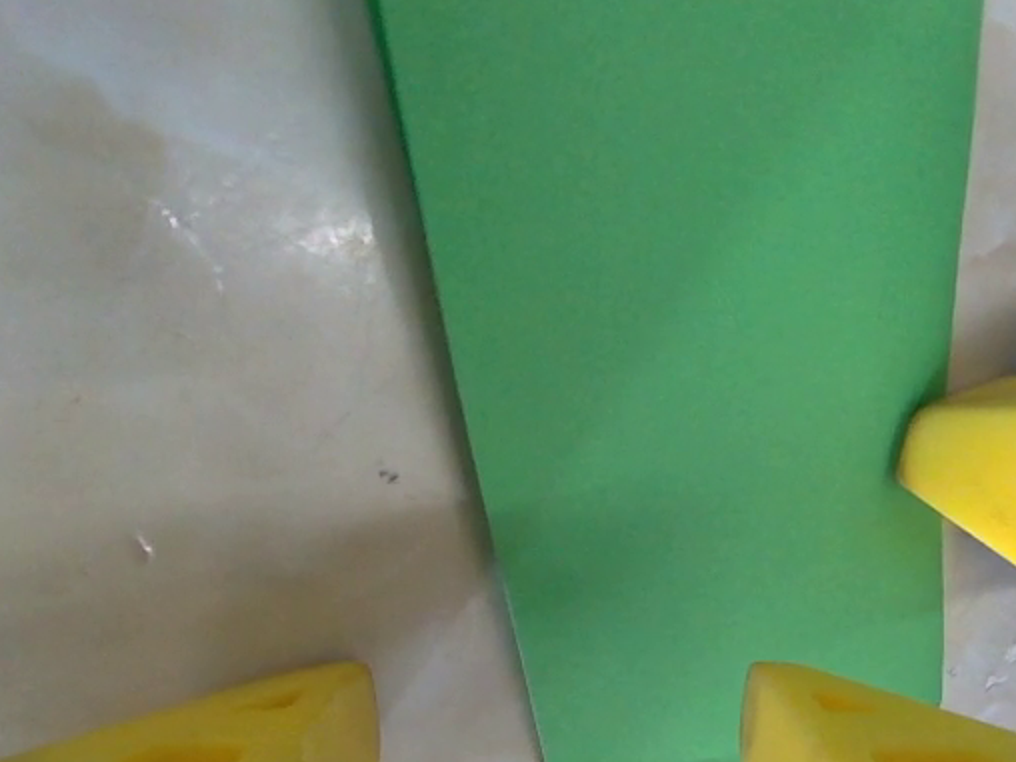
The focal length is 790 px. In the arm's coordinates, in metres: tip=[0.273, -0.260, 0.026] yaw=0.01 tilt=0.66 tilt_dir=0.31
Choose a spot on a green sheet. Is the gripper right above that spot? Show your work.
Green sheet: at (687, 135)
Spot straight below the gripper: (501, 650)
Offset right in the image ≈ 0.026 m
Offset up in the image ≈ 0.066 m
Image right, in the arm's axes = (cos(yaw), sin(yaw)) = (cos(0.01), sin(0.01)) = (1.000, 0.010)
Image up, in the arm's axes = (-sin(yaw), cos(yaw)) = (-0.010, 1.000)
Move = offset right · image right + offset up · image up = 0.026 · (1.000, 0.010) + 0.066 · (-0.010, 1.000) = (0.025, 0.066) m
Target = tip + move = (0.273, -0.260) + (0.025, 0.066) = (0.298, -0.194) m
Distance to move = √(0.025² + 0.066²) = 0.071 m
Lined up (within 0.02 m)? 0.071 ≥ 0.02, so no
